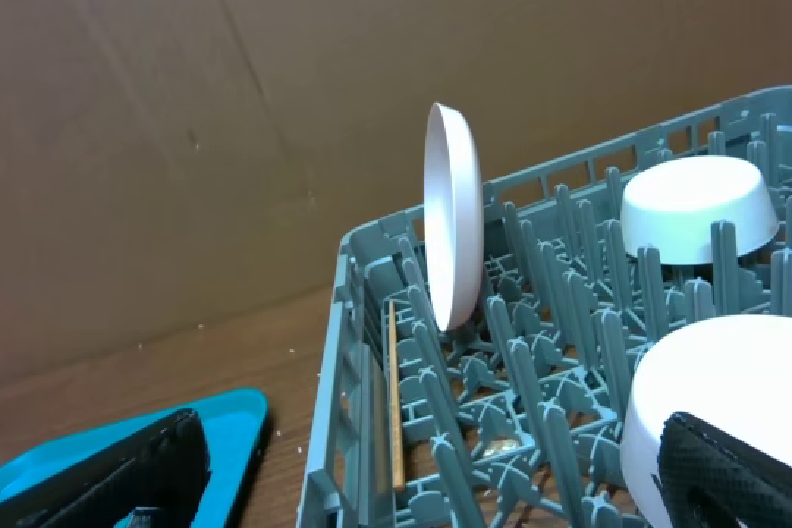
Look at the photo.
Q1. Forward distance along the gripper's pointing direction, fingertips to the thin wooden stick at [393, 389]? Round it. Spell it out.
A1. twenty-two centimetres

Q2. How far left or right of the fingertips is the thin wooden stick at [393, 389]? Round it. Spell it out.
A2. three centimetres to the left

